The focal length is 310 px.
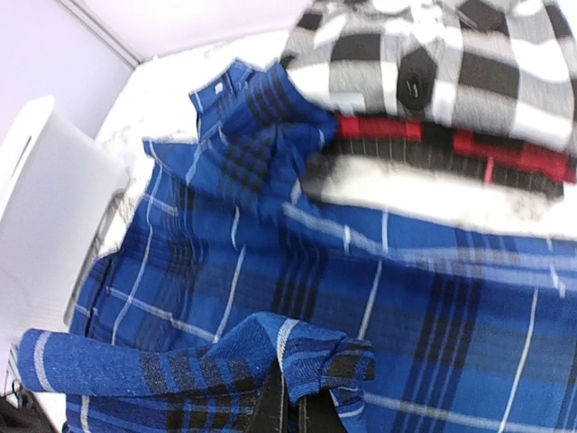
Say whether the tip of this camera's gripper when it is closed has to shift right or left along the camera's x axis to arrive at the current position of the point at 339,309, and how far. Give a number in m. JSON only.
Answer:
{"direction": "right", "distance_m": 0.045}

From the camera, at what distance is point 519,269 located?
13.0cm

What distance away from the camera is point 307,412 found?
0.062 m

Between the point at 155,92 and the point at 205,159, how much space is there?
0.374m

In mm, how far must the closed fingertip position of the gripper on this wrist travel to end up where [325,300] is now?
153

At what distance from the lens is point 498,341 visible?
6.73 inches

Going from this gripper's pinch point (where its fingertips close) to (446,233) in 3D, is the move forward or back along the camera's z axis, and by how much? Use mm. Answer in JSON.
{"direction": "forward", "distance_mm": 71}

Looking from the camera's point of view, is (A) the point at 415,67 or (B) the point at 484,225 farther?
(B) the point at 484,225

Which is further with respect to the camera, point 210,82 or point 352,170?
point 210,82

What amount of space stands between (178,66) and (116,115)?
0.166 meters

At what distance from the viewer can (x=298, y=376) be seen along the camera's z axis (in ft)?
0.247

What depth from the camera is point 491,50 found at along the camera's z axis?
0.150 metres

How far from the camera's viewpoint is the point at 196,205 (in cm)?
28.0

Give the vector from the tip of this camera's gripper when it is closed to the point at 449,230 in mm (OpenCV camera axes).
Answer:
(99, -42, 73)

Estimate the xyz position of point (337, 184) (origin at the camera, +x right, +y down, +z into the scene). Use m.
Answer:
(0.052, -0.027, 0.280)

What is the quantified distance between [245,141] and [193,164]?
59mm

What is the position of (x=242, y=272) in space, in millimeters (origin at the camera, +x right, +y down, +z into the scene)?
(-35, 54, 283)

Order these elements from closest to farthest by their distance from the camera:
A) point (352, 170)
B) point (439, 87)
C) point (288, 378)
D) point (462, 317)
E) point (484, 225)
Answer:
point (288, 378) < point (439, 87) < point (462, 317) < point (484, 225) < point (352, 170)

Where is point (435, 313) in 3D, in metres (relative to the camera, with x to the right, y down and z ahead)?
(0.113, 0.073, 0.201)

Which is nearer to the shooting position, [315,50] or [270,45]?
[315,50]

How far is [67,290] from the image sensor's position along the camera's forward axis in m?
0.368

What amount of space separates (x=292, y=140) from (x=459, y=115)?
0.115 meters

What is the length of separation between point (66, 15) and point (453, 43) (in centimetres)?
73.8

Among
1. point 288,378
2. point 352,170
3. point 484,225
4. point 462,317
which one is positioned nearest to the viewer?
point 288,378

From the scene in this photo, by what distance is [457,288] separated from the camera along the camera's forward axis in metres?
0.199

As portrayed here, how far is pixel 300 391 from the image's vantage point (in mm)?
70

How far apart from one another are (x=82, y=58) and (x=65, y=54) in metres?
0.045
